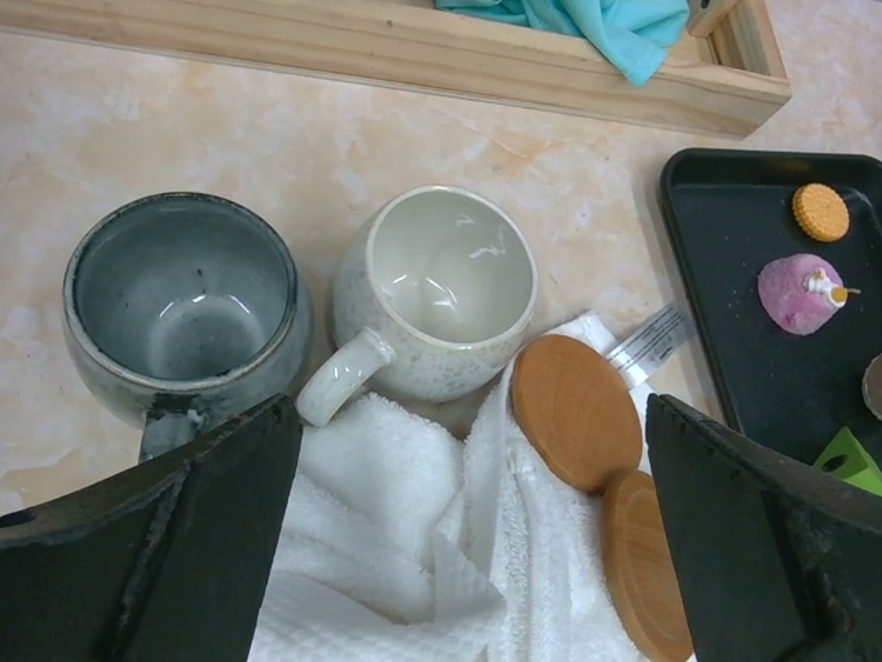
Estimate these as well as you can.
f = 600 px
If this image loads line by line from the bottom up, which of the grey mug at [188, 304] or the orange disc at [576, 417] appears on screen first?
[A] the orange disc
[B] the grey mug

A

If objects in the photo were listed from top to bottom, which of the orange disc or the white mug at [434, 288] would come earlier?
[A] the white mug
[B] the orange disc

A

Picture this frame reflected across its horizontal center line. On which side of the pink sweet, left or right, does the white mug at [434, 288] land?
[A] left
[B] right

A

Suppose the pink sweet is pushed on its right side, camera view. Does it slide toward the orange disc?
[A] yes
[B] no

A

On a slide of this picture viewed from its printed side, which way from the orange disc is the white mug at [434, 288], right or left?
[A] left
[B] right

A

